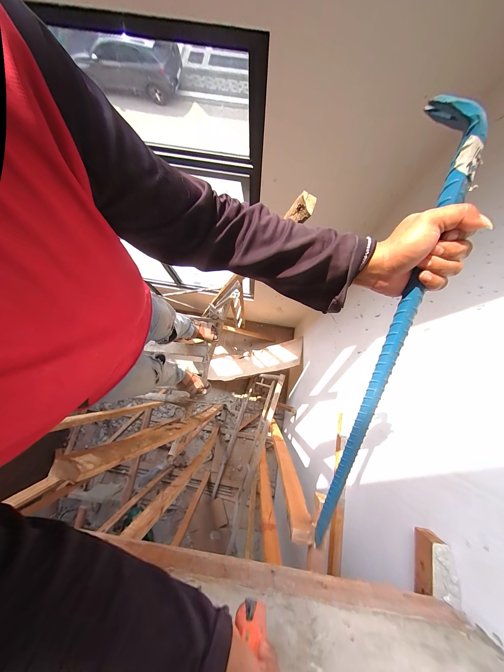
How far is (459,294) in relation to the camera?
1.934 feet

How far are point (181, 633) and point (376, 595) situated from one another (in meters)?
0.48

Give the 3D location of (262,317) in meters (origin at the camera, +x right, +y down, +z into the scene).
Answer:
(0.142, -0.234, 2.845)

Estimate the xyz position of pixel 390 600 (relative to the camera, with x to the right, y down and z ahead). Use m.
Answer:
(0.285, 0.545, 0.452)

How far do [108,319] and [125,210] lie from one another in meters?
0.12

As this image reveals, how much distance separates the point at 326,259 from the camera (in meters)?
0.27

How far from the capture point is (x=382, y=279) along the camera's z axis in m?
0.27

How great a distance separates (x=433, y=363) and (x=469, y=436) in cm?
23.8

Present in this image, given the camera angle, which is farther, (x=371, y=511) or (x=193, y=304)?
(x=193, y=304)

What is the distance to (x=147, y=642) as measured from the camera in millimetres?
216

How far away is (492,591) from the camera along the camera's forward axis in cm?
42.0

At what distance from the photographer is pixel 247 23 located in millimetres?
523

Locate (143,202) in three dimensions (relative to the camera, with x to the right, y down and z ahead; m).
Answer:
(-0.108, -0.133, 0.218)

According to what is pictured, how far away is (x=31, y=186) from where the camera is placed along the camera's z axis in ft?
0.51

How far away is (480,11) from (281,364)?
2173mm

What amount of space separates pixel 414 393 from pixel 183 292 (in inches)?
85.52

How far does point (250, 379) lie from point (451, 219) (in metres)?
2.80

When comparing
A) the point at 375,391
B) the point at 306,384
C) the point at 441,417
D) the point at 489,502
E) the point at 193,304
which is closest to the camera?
the point at 375,391

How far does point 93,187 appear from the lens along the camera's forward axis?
0.629 feet

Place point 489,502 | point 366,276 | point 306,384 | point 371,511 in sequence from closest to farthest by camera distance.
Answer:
point 366,276 → point 489,502 → point 371,511 → point 306,384

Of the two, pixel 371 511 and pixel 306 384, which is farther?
pixel 306 384

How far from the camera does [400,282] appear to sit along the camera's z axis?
0.26 meters
